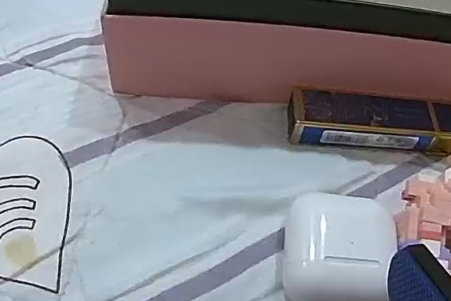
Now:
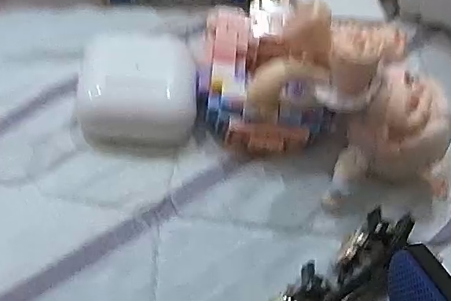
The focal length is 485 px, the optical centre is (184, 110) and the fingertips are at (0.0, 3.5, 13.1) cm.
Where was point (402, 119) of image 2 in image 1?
out of view
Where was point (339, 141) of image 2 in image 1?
out of view
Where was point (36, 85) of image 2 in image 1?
[233, 242]
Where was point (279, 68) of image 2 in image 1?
out of view
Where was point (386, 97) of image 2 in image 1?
out of view
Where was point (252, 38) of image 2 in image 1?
out of view
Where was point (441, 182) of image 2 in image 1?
out of view
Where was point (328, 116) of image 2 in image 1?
out of view
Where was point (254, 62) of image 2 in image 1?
out of view
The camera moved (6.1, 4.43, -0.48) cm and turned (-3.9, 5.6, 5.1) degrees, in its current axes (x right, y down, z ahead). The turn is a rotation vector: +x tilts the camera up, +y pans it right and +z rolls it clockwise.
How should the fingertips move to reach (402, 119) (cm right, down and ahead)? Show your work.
Match in image 1: out of view, so can't triangulate
Depth ≈ 14.0 cm
Right of the camera ≈ 6.8 cm
Down from the camera ≈ 0.3 cm
Offset = (right, down, depth) − fingertips = (6.8, 0.3, 14.0) − (0.0, 3.5, 13.1) = (6.8, -3.2, 0.9) cm
Between the fingers? no
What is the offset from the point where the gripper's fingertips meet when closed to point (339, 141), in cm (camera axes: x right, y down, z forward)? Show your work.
Match in image 1: out of view, so can't triangulate
Depth ≈ 17.2 cm
Right of the camera ≈ 5.7 cm
Down from the camera ≈ 1.1 cm
Offset = (right, down, depth) − fingertips = (5.7, 1.1, 17.2) − (0.0, 3.5, 13.1) = (5.7, -2.4, 4.1) cm
Between the fingers? no
